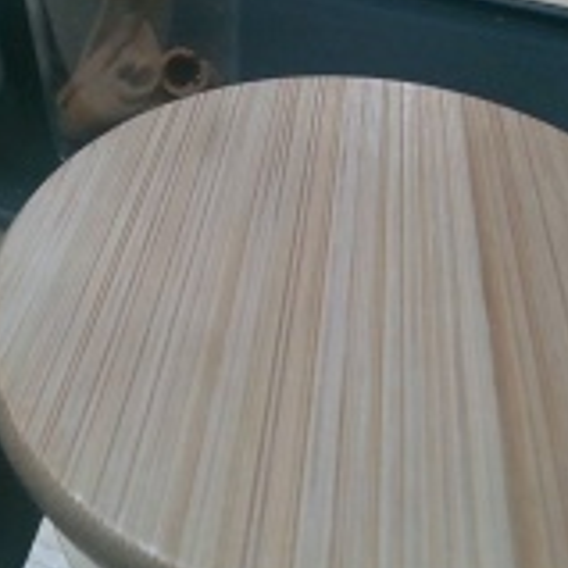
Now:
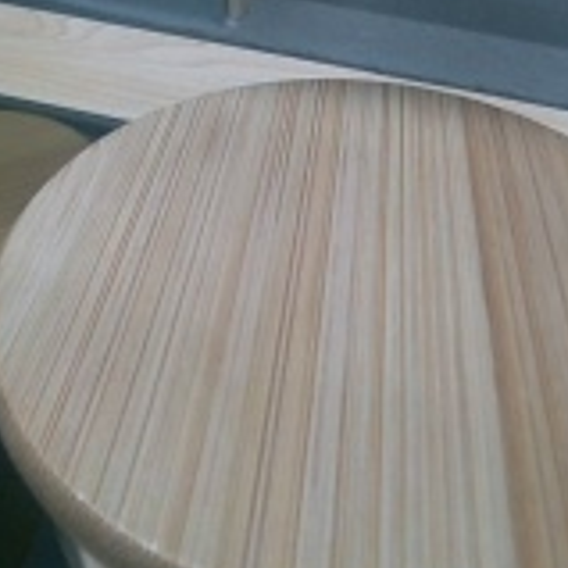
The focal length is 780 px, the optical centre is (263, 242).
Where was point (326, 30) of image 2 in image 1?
out of view
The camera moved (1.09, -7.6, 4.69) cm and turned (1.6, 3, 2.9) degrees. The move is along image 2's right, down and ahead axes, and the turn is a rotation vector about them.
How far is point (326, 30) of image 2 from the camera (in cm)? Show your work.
In image 1: out of view, so can't triangulate
Depth ≈ 158.2 cm
